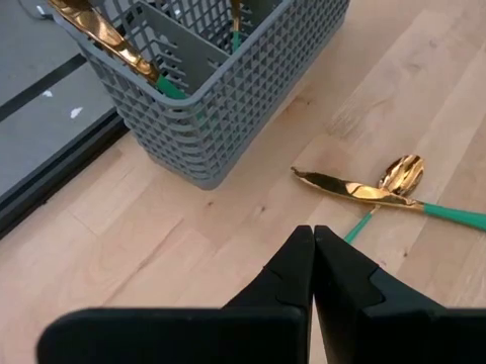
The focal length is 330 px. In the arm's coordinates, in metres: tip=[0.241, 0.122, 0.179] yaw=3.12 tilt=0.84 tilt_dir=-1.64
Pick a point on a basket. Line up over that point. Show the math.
Basket: pixel (183, 123)
Spot straight below the gripper: (286, 314)
Error right in the image ≈ -0.077 m
Error up in the image ≈ 0.112 m
Image right, in the arm's axes = (cos(yaw), sin(yaw)) = (cos(3.12), sin(3.12)) = (-1.000, 0.022)
Image up, in the arm's axes = (-sin(yaw), cos(yaw)) = (-0.022, -1.000)
Move = error right · image right + error up · image up = -0.077 · (-1.000, 0.022) + 0.112 · (-0.022, -1.000) = (0.075, -0.114) m
Goal = tip + move = (0.241, 0.122) + (0.075, -0.114) = (0.316, 0.008) m
Length of the move = √(0.075² + (-0.114)²) = 0.136 m
Lined up before moving (within 0.02 m)? 0.136 ≥ 0.02, so no
